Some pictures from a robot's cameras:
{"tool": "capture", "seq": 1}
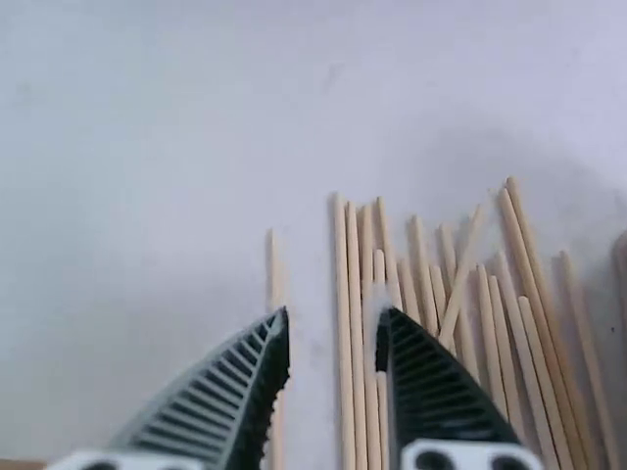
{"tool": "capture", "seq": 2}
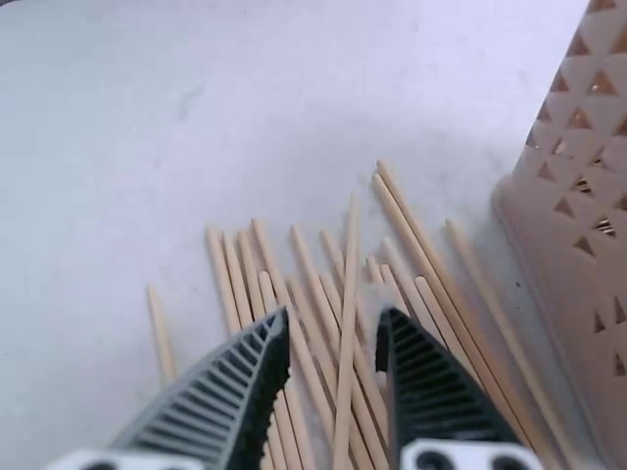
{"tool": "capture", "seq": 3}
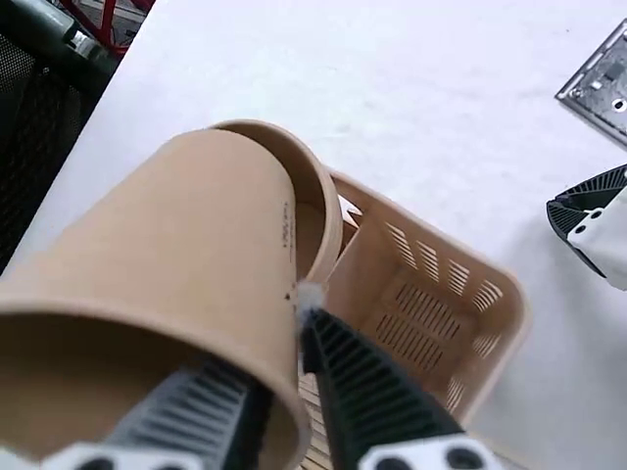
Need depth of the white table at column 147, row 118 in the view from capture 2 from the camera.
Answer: 10.6 inches.
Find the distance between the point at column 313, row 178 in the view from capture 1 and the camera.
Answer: 10.0 inches.
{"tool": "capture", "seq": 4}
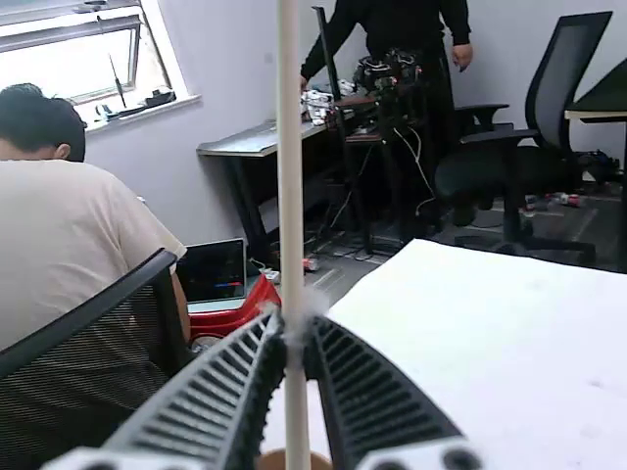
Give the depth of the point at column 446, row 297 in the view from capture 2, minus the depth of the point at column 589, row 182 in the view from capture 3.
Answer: -2.1 inches.
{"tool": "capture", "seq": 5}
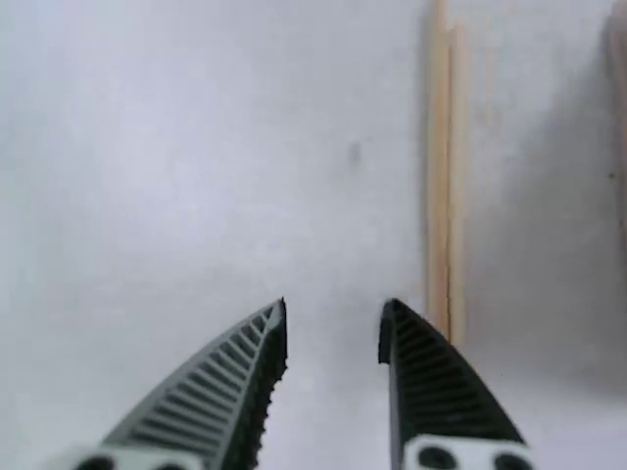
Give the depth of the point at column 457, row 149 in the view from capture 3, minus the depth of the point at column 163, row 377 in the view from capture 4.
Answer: -14.0 inches.
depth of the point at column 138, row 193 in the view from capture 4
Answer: 81.7 inches.
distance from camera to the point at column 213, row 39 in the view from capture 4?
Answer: 88.1 inches.
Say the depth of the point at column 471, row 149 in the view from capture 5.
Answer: 5.4 inches.
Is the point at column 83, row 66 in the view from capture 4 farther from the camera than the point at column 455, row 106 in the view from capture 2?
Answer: Yes.
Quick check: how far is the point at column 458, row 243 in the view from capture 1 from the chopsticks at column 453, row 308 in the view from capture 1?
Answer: 1.4 inches.
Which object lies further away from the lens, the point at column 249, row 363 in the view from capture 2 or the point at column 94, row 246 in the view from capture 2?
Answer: The point at column 94, row 246 in the view from capture 2.
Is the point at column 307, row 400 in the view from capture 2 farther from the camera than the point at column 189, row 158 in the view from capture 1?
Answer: No.
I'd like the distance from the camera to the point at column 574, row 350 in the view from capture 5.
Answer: 5.5 inches.
